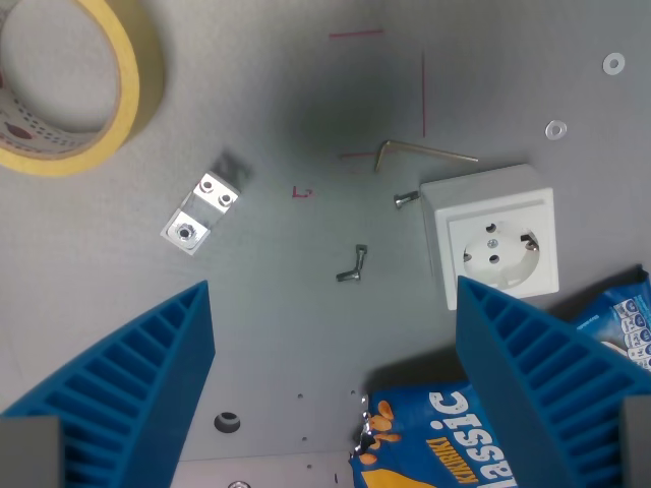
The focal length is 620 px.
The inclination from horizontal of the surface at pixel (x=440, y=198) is 90°.
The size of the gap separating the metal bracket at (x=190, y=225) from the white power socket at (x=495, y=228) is 10.2cm.
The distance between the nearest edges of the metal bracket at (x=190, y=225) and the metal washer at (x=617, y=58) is 21.1cm.
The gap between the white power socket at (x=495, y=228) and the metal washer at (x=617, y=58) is 6.3cm.
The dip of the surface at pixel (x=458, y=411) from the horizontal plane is 9°.
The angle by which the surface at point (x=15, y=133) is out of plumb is 1°.
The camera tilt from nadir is 23°.
